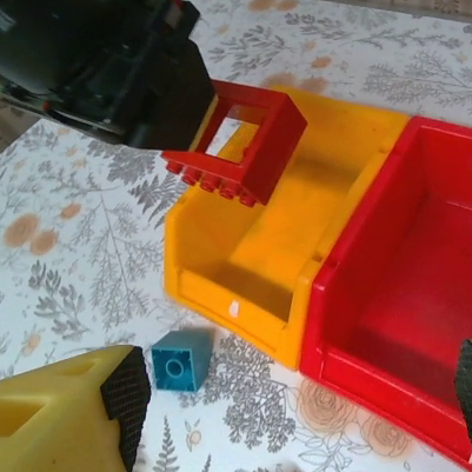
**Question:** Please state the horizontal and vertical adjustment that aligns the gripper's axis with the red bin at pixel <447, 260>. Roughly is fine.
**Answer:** 11 centimeters to the right, 11 centimeters down

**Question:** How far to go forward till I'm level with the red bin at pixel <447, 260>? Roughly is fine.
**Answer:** 20 centimeters

